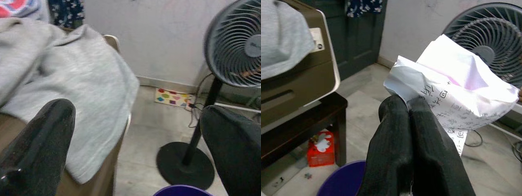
The grey cloth @ 57,76 lies at roughly 0.201 m from the camera.
The camera sees the point at 120,67 at a depth of 0.306 m.
From where the picture was taken, the point at 189,122 is about 1.262 m away.
